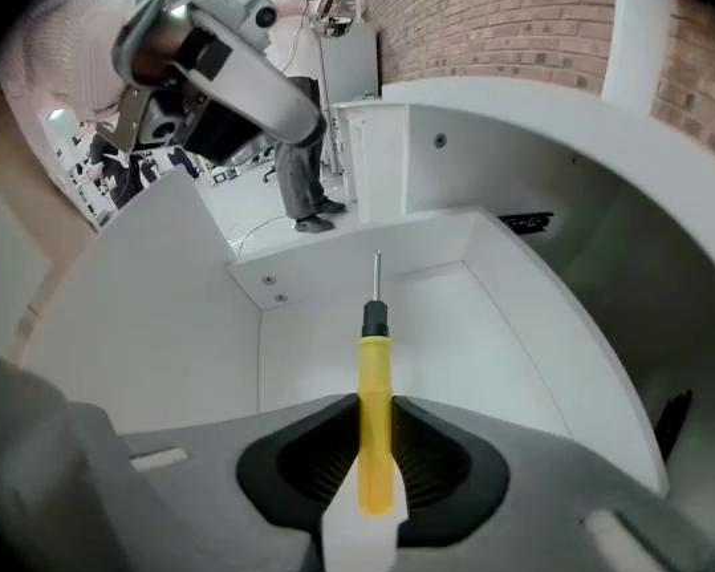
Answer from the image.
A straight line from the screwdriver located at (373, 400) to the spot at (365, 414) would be 0.9 cm long.
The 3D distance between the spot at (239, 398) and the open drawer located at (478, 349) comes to 23.8 cm.
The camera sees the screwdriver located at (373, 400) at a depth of 10.2 cm.
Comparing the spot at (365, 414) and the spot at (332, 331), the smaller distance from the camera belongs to the spot at (365, 414).
